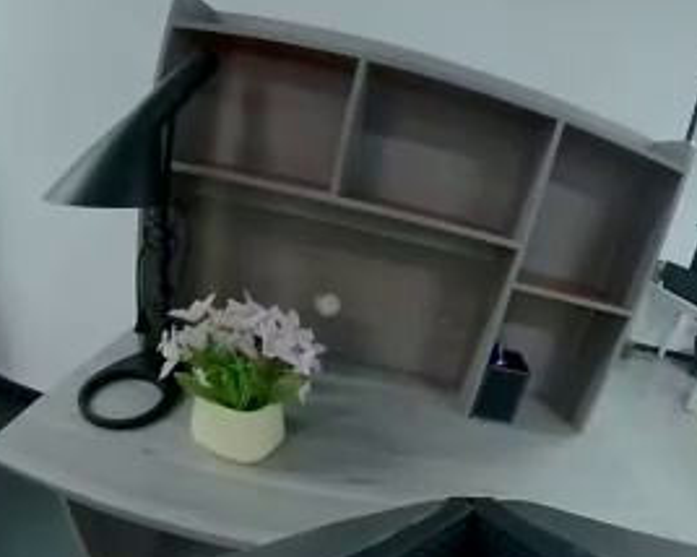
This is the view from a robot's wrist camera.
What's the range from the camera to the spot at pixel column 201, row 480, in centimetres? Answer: 48.4cm
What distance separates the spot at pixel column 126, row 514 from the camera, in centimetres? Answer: 41.9cm
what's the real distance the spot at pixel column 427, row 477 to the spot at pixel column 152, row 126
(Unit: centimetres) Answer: 61.6cm
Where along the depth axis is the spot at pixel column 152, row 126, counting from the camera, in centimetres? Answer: 50.8cm
